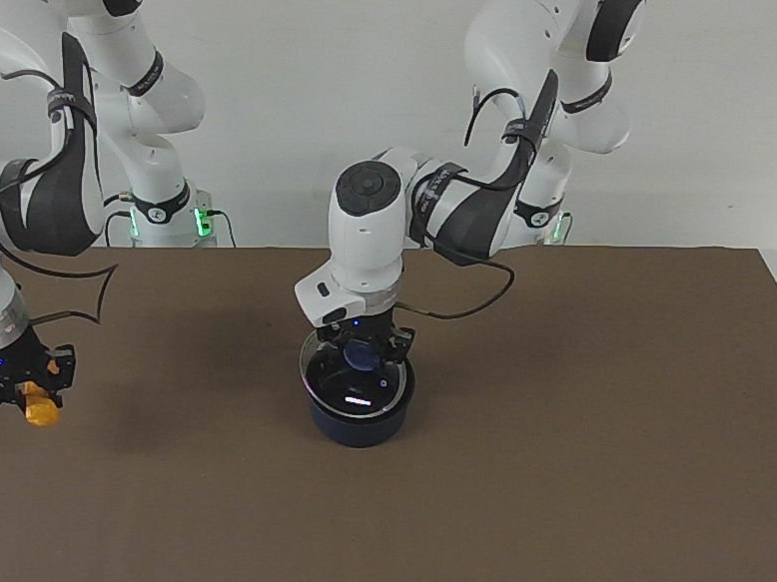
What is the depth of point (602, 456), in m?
0.968
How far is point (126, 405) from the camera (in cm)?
101.7
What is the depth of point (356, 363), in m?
0.921
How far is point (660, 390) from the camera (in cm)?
104.5
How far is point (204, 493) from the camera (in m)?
0.926
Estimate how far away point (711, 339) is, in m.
1.113
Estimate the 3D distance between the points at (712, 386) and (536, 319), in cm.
31.2
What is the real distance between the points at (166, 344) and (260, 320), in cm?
17.4
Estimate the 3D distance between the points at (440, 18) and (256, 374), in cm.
104.2
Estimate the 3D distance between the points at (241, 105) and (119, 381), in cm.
97.2
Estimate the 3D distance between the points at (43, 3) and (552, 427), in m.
0.909
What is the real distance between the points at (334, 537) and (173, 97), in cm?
80.5
